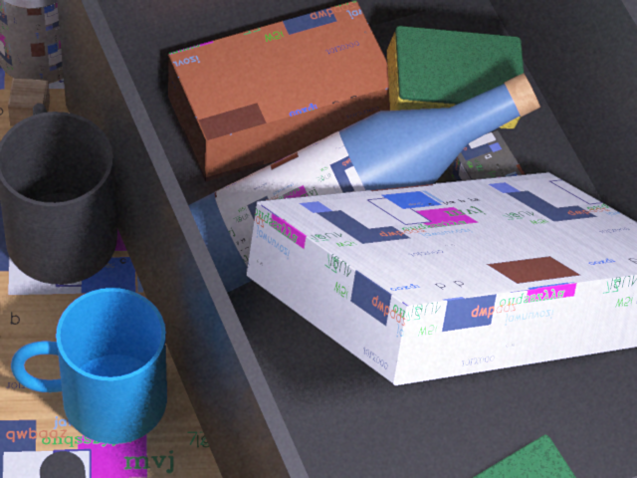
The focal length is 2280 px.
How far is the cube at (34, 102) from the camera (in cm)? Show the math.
True size ~ 3.3 cm
Edges: (9, 102), (49, 102)
Size in the image = 49 - 9 = 40 px
Depth = focal length * true size / size in the image = 2280 * 3.3 / 40 = 188.1 cm
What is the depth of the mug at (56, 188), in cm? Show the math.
True size ~ 14.2 cm
Edges: (52, 112), (62, 284)
Size in the image = sqrt((62 - 52)**2 + (284 - 112)**2) = 172 px
Depth = focal length * true size / size in the image = 2280 * 14.2 / 172 = 188.2 cm
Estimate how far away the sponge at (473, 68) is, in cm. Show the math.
True size ~ 11.1 cm
Edges: (388, 68), (523, 68)
Size in the image = 523 - 388 = 135 px
Depth = focal length * true size / size in the image = 2280 * 11.1 / 135 = 187.5 cm
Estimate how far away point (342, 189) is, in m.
1.772
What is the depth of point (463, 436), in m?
1.778
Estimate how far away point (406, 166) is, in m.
1.770
